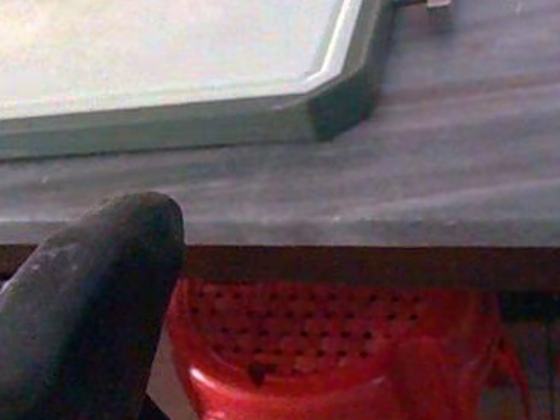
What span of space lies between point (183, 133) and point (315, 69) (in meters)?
0.064

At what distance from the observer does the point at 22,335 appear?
0.214 feet

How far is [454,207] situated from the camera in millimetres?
212

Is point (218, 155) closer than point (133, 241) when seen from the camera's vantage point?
No

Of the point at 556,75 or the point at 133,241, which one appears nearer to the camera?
the point at 133,241

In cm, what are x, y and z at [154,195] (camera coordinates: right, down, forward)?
(-2.0, -0.2, 10.0)

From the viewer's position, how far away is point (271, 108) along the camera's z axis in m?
0.254

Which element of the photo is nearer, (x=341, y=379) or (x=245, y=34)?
(x=245, y=34)

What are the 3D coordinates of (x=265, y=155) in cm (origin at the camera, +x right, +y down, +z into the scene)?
(-0.6, -2.3, 26.2)

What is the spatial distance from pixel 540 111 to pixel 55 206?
210mm

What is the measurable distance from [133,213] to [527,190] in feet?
0.518

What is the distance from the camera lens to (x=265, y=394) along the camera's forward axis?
47.7 cm

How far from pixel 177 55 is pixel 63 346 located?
0.262 meters

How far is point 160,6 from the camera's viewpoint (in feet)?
1.195

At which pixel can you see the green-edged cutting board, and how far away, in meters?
(134, 19), 0.361 meters

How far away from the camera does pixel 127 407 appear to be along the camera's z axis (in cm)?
7.9

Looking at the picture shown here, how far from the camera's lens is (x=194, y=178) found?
0.871ft

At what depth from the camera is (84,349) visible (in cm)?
6.9
